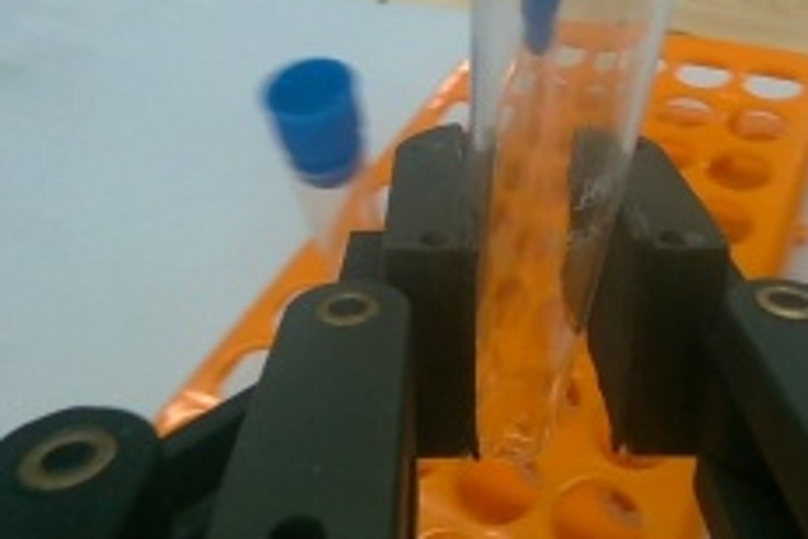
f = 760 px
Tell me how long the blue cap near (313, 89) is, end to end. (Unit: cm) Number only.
2.3
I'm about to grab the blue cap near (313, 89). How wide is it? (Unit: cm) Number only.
1.3
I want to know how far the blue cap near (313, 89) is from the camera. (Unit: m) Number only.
0.130
